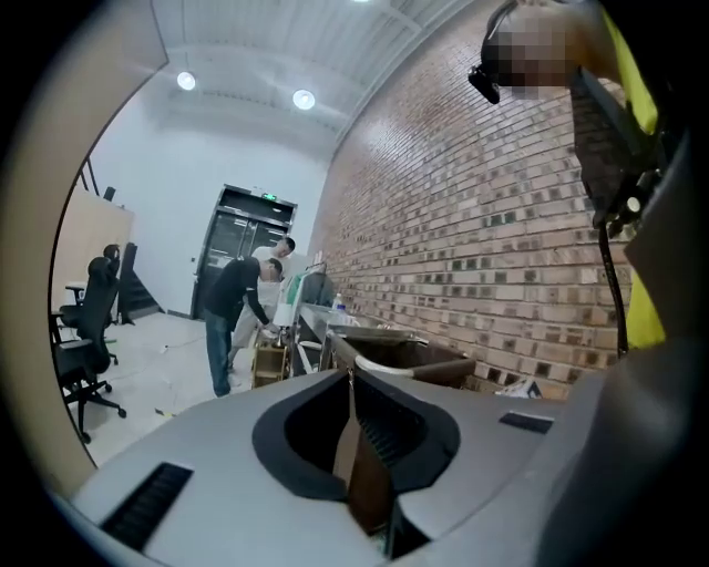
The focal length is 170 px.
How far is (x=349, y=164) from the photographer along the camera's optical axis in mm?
2576

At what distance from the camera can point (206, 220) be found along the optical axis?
3057 mm

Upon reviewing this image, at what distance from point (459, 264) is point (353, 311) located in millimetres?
979

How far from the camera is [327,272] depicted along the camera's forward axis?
2.35m

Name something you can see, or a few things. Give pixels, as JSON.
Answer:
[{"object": "person", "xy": [235, 315]}]

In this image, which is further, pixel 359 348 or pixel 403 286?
pixel 403 286

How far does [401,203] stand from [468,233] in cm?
62.0

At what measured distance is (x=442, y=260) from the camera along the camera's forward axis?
0.78m

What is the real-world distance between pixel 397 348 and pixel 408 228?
0.77 meters

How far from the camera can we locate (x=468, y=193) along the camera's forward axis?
68.3cm

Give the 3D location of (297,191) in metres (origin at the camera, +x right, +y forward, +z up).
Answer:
(-1.517, 3.949, 2.428)

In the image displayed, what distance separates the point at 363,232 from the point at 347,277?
19.46 inches

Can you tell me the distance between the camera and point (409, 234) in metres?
1.03

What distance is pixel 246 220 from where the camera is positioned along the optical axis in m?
3.59

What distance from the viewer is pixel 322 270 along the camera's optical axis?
1.79 metres

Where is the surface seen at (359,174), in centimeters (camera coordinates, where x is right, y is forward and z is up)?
(5.7, 203.5, 147.7)

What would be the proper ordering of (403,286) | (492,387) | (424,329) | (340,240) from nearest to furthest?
(492,387) → (424,329) → (403,286) → (340,240)

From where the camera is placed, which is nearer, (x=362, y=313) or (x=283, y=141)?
(x=362, y=313)
